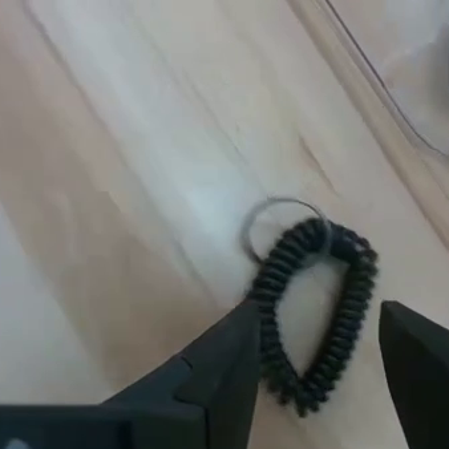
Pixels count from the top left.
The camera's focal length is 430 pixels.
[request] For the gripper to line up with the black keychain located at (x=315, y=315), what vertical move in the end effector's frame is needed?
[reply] 10 mm down
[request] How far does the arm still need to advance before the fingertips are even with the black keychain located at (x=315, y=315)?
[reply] 16 mm
